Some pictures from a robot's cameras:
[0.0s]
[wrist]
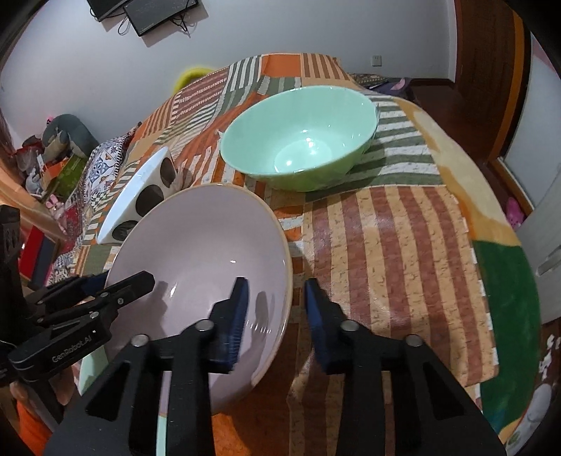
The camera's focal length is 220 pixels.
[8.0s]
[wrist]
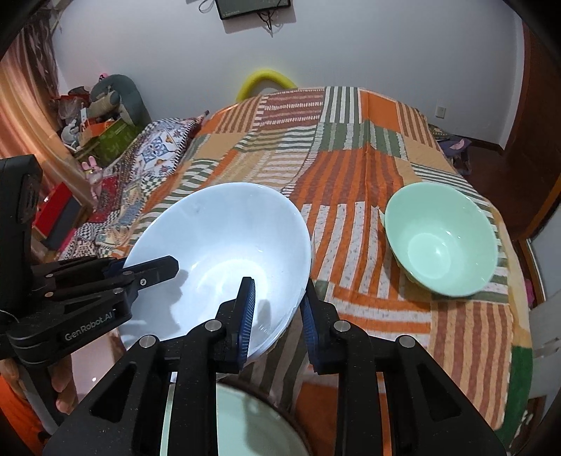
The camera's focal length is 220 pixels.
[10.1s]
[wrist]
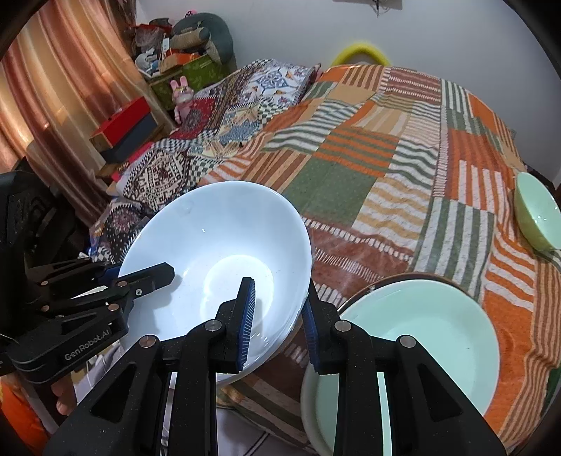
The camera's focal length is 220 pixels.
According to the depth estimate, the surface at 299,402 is 5.8 inches from the camera.
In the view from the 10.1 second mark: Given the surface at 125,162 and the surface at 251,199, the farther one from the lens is the surface at 125,162.
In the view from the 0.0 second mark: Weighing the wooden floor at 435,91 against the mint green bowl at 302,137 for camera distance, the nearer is the mint green bowl.
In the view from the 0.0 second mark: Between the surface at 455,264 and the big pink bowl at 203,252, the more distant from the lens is the big pink bowl at 203,252.
